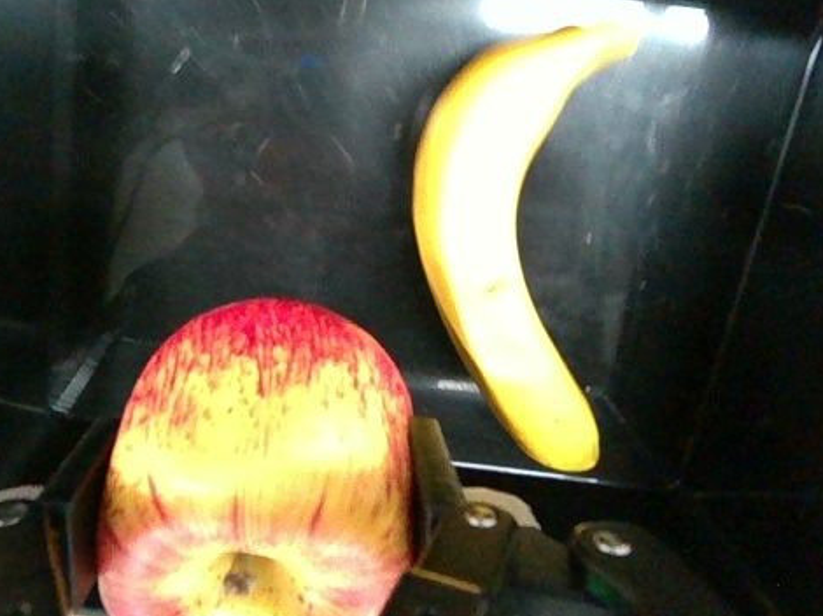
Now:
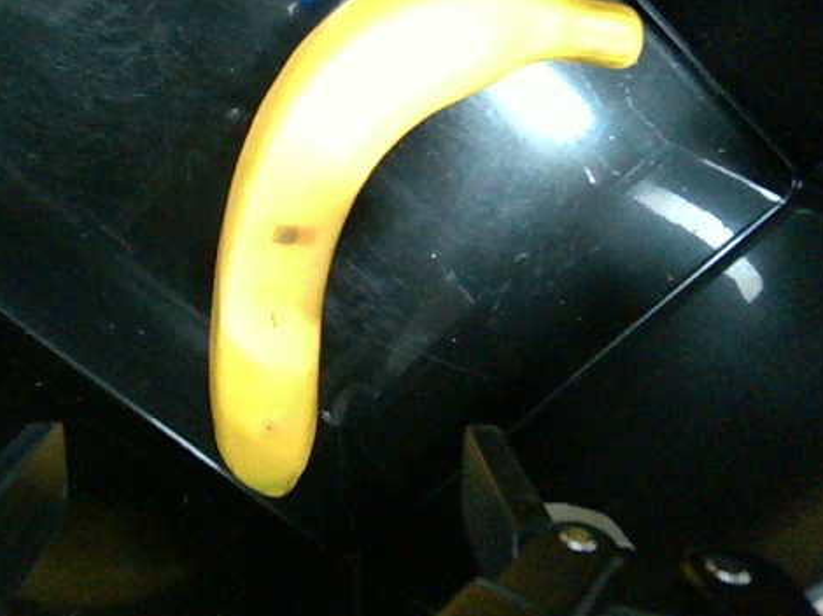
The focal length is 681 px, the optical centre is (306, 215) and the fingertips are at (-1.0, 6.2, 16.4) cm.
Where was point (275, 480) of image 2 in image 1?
[584, 456]
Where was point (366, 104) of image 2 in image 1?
[489, 181]
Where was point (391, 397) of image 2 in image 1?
[625, 351]
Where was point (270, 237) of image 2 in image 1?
[481, 296]
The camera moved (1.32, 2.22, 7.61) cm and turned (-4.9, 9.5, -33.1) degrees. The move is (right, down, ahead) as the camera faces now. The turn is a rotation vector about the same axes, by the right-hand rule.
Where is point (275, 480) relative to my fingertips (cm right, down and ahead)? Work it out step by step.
In image 1: (584, 456)
Lens distortion: small
Corrected for the turn = (584, 456) rotated by (4.9, -9.5, 33.1) degrees = (313, 462)
Disparity in x = 313 - 275 = 38 px
Pixels from centre = 313 - 306 = 7 px
Depth = (focal length · move right - pixels from centre · move ahead) / disparity = (681 · 1.32 - 7 · 7.61) / 38 = (898.92 - 53.27) / 38 = 845.65 / 38 = 22.3 cm
Right of the camera = (x - centre x) · depth / focal length = (275 - 306) · 22.3 / 681 = -1.0 cm
Down from the camera = (y - centre y) · depth / focal length = (480 - 215) · 22.3 / 681 = 8.7 cm
From the fingertips = (right, down, depth) - fingertips = (-1.0, 8.7, 22.3) - (-1.0, 6.2, 16.4) = (0.0, 2.5, 5.9) cm
Between the fingers? no
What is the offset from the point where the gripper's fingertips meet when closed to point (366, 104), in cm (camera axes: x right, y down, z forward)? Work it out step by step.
In image 1: (489, 181)
Lens distortion: small
Corrected for the turn = (489, 181) rotated by (4.9, -9.5, 33.1) degrees = (384, 199)
Disparity in y = 199 - 104 = 95 px
Pixels from centre = 199 - 215 = -16 px
Depth = (focal length · move down - pixels from centre · move ahead) / disparity = (681 · 2.22 - (-16) · 7.61) / 95 = (1511.82 - (-121.76)) / 95 = 1633.58 / 95 = 17.2 cm
Right of the camera = (x - centre x) · depth / focal length = (366 - 306) · 17.2 / 681 = 1.5 cm
Down from the camera = (y - centre y) · depth / focal length = (104 - 215) · 17.2 / 681 = -2.8 cm
From the fingertips = (right, down, depth) - fingertips = (1.5, -2.8, 17.2) - (-1.0, 6.2, 16.4) = (2.5, -9.0, 0.8) cm
Between the fingers? no
